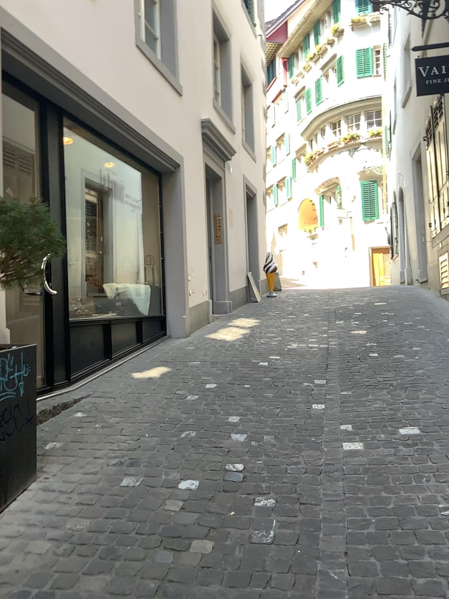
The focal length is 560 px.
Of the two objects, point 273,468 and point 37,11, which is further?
point 37,11

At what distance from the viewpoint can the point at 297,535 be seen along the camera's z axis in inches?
90.8

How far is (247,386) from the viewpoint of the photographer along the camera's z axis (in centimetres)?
446

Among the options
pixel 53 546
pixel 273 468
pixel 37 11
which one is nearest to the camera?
pixel 53 546

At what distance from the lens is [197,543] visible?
2.27 metres

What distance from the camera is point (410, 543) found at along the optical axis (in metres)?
2.18

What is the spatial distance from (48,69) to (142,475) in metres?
2.99

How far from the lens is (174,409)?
3.92m

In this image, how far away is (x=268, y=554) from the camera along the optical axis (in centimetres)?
219

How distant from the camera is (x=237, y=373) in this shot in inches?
192

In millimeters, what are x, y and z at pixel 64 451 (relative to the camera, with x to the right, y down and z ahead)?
(-928, 882, 3239)

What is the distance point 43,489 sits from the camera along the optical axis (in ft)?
9.13

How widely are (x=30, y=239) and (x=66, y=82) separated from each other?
2.28m

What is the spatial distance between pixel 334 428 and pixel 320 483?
2.46 feet

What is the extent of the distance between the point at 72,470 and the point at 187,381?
1.76 m

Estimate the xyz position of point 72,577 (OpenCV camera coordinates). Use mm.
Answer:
(-562, 1025, 2075)

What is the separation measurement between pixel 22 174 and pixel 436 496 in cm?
386

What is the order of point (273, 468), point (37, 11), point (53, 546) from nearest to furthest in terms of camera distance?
1. point (53, 546)
2. point (273, 468)
3. point (37, 11)

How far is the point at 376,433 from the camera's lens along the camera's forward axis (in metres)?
3.32

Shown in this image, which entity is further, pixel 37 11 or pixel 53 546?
pixel 37 11

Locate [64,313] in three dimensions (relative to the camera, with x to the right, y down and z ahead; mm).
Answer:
(-1291, 109, 4480)

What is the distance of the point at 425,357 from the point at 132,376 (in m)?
2.58
